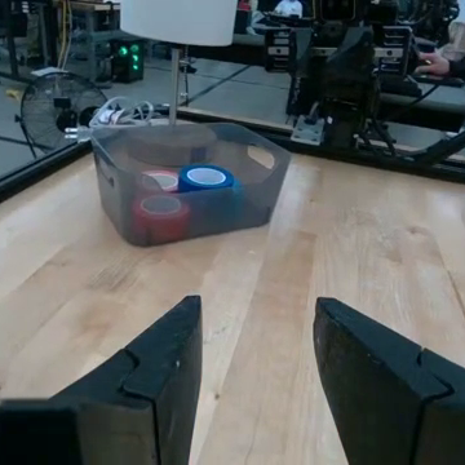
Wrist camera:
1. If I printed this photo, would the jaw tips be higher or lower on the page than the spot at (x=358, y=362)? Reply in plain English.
In the photo, the jaw tips appear higher than the spot at (x=358, y=362).
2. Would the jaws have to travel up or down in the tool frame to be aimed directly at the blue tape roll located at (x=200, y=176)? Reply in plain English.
Shift down.
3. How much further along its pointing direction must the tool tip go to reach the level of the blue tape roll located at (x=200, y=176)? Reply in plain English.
Around 357 millimeters to go.
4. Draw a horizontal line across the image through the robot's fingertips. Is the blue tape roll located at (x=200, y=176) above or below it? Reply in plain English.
The blue tape roll located at (x=200, y=176) appears above the robot's fingertips in the image.
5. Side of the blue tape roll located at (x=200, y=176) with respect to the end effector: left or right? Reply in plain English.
Pretty sure it's left.
